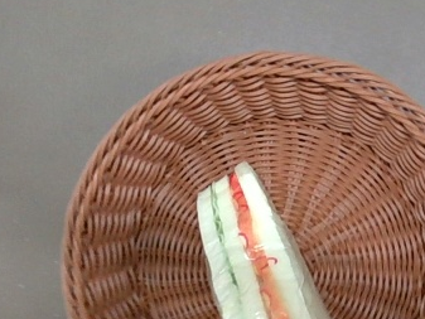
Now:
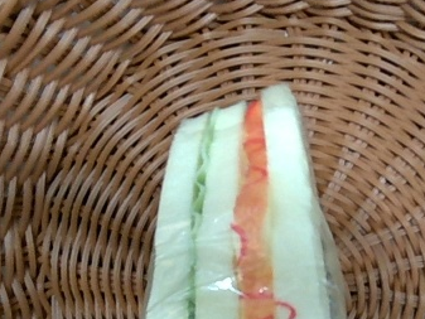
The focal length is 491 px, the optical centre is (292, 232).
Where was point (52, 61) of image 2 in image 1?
[130, 177]
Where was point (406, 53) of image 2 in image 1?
[311, 127]
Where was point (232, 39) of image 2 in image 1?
[217, 142]
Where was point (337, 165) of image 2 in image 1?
[287, 195]
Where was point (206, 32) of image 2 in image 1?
[202, 141]
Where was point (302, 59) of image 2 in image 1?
[256, 144]
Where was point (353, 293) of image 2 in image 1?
[313, 261]
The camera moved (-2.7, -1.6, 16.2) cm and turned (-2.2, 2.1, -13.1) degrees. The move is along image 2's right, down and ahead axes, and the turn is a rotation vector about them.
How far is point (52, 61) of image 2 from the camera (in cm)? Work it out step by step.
Match in image 1: (130, 177)
Lens distortion: small
With the camera's turn undone = (130, 177) rotated by (2.2, -2.1, 13.1) degrees = (128, 119)
Parallax in x = 128 − 52 = 76 px
Pixels from centre = 128 − 292 = -164 px
Depth = (focal length × move right − pixels from centre × move ahead) ÷ parallax = (491 × (-2.7) − (-164) × 16.2) ÷ 76 = (-1325.7 − (-2656.8)) ÷ 76 = 1331.1 ÷ 76 = 17.5 cm
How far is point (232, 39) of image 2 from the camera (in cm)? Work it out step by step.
Match in image 1: (217, 142)
Lens distortion: small
With the camera's turn undone = (217, 142) rotated by (2.2, -2.1, 13.1) degrees = (223, 105)
Parallax in y = 105 − 39 = 66 px
Pixels from centre = 105 − 232 = -127 px
Depth = (focal length × move down − pixels from centre × move ahead) ÷ parallax = (491 × (-1.6) − (-127) × 16.2) ÷ 66 = (-785.6 − (-2057.4)) ÷ 66 = 1271.8 ÷ 66 = 19.3 cm
